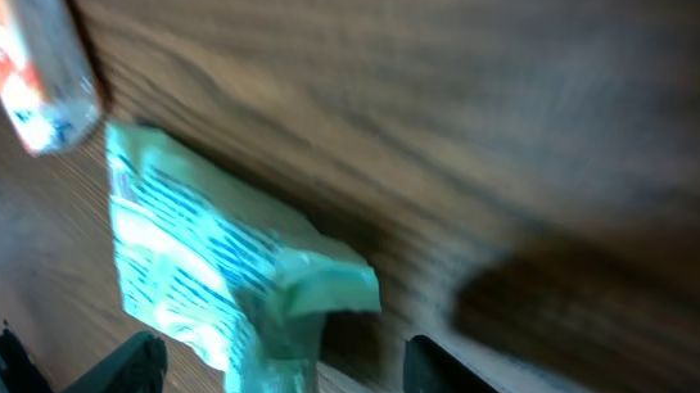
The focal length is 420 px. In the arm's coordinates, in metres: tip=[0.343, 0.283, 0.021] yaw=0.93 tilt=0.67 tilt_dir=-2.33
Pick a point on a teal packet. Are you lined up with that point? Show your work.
Teal packet: at (235, 275)
Where the gripper would land, going straight down: (292, 355)
Offset right in the picture ≈ -0.012 m
Offset up in the picture ≈ 0.018 m
Picture right, in the arm's axes = (cos(yaw), sin(yaw)) = (cos(0.93), sin(0.93)) = (0.598, 0.802)
Picture up, in the arm's axes = (-sin(yaw), cos(yaw)) = (-0.802, 0.598)
Move = offset right × picture right + offset up × picture up = -0.012 × (0.598, 0.802) + 0.018 × (-0.802, 0.598) = (-0.022, 0.001) m
New position = tip + move = (0.343, 0.283) + (-0.022, 0.001) = (0.321, 0.284) m
Length of the move = √((-0.022)² + 0.001²) = 0.022 m
Lined up (within 0.02 m)? 0.022 ≥ 0.02, so no
